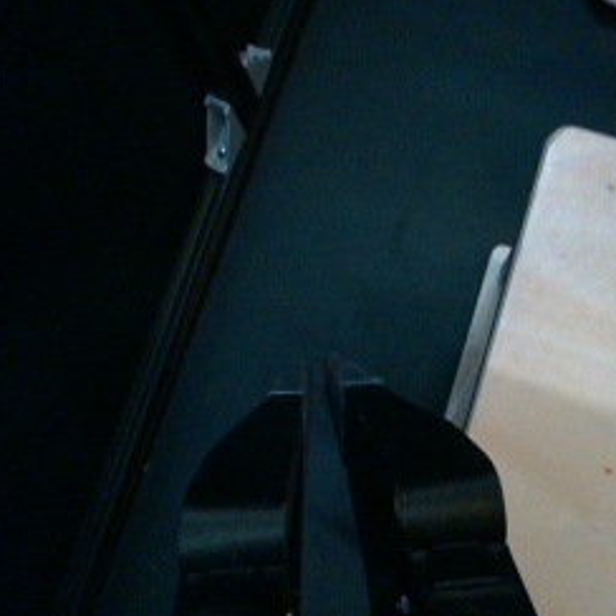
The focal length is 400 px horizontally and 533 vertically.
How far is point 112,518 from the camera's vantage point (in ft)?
1.111

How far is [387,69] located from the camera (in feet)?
1.150

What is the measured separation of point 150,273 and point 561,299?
11.72 inches

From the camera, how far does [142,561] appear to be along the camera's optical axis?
33.6 centimetres

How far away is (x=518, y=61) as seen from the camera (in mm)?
320

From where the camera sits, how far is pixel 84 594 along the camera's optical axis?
1.082 ft

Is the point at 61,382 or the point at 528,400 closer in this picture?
the point at 528,400

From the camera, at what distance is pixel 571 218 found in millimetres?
133

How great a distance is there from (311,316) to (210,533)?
0.893 feet

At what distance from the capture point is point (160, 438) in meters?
0.351

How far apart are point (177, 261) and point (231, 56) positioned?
13.8 cm

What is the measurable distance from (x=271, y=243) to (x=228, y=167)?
64mm

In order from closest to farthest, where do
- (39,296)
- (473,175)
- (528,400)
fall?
(528,400) → (39,296) → (473,175)

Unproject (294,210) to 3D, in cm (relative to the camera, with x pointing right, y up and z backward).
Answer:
(-1.2, 6.4, -35.1)

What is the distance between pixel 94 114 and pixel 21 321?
111mm

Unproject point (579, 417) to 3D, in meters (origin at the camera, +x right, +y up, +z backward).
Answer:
(0.086, -0.026, -0.123)

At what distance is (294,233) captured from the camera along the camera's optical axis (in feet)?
1.141

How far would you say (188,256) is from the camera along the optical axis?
1.158 ft

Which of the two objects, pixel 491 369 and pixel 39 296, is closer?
pixel 491 369

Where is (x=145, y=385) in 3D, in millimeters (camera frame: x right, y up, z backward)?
(-142, -51, -345)

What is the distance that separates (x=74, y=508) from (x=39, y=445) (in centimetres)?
6.4

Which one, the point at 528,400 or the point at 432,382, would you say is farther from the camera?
the point at 432,382

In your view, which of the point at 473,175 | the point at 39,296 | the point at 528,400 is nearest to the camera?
the point at 528,400
